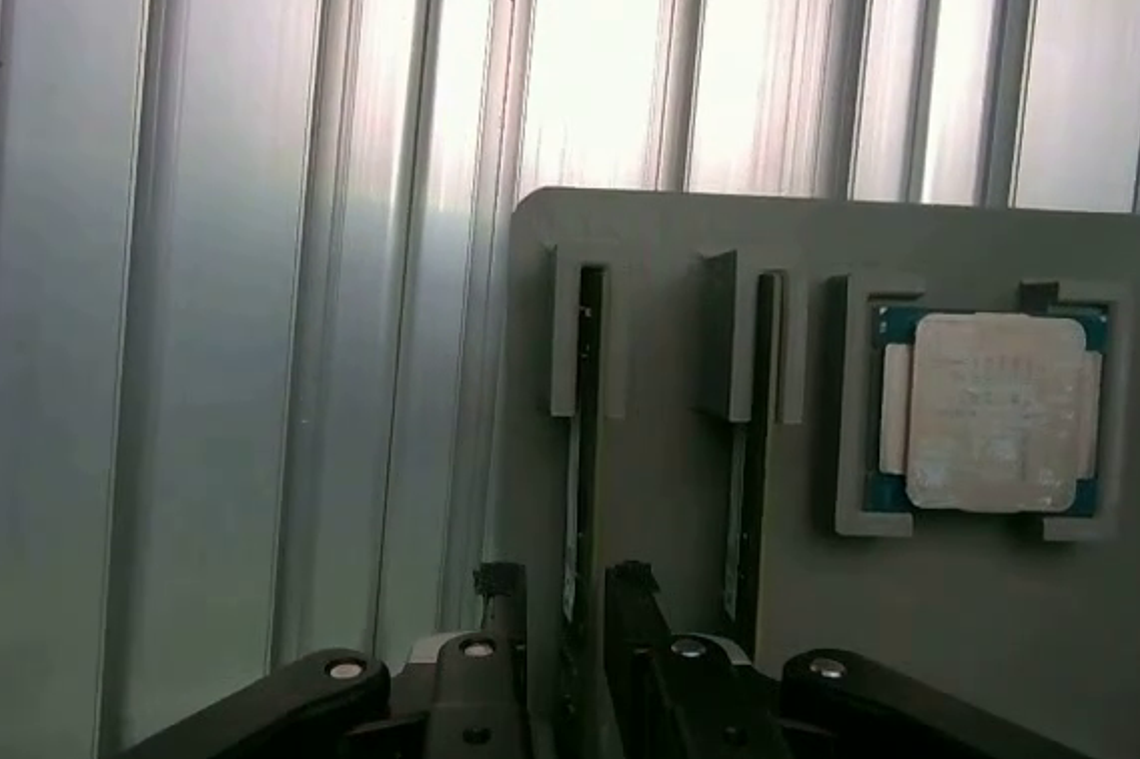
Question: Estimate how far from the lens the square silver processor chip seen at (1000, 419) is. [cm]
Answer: 17.1 centimeters.

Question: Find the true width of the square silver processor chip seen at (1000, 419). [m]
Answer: 0.048 meters.

